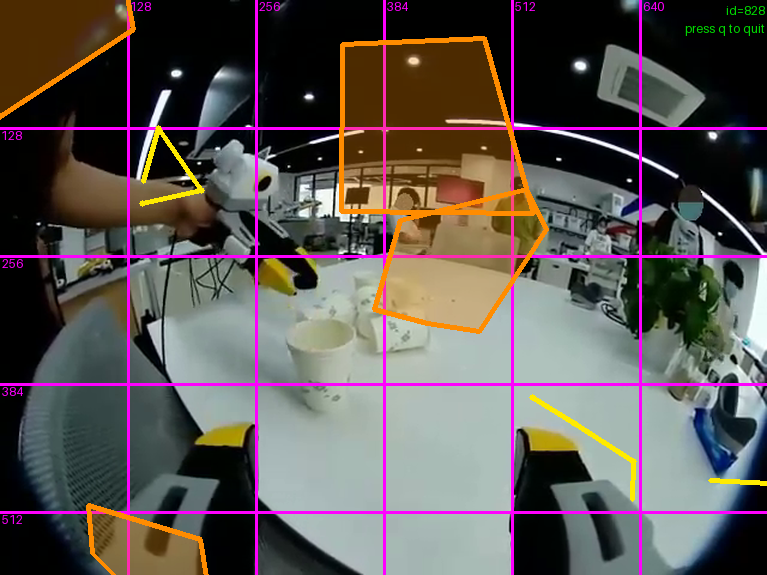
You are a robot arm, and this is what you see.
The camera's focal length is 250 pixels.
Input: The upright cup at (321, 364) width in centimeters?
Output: Approx. 5.7 cm.
